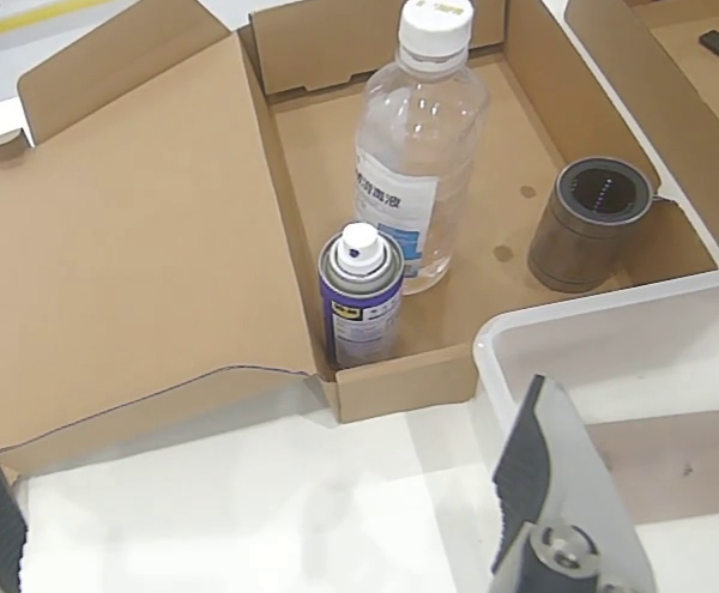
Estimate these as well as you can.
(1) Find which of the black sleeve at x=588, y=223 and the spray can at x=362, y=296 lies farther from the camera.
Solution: black sleeve
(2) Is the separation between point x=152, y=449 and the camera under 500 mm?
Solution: yes
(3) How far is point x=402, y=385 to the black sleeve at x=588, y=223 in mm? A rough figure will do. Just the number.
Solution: 136
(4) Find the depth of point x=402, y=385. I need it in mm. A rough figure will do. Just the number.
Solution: 324
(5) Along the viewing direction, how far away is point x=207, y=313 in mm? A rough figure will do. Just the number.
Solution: 336
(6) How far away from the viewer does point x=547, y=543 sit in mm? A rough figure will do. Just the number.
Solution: 88
